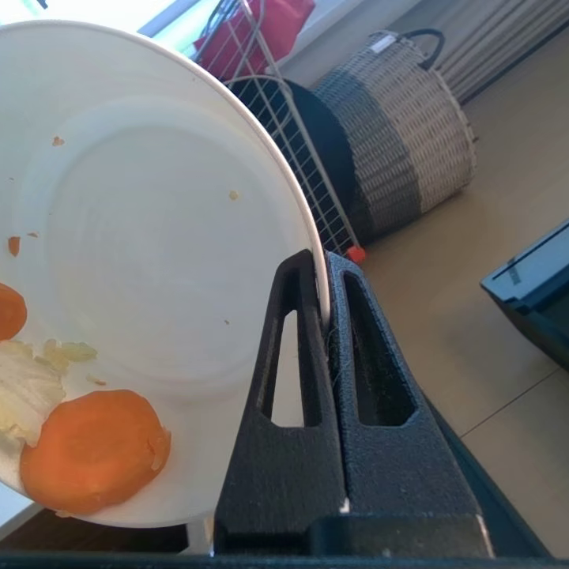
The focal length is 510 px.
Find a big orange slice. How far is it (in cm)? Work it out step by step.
Location: (95, 451)
Edge pixels: (54, 408), (126, 500)
Apparent size = √((126 − 54)² + (500 − 408)²) = 117 px
True size ≈ 3.5 cm
Distance = focal length × true size / apparent size = 510 × 3.5 / 117 = 15.3 cm
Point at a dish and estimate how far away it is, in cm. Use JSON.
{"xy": [103, 197], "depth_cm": 15.2}
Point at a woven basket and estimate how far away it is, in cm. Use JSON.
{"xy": [402, 119], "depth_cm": 101.5}
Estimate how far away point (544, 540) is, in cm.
67.3
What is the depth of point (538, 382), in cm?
80.3
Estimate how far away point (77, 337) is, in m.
0.166
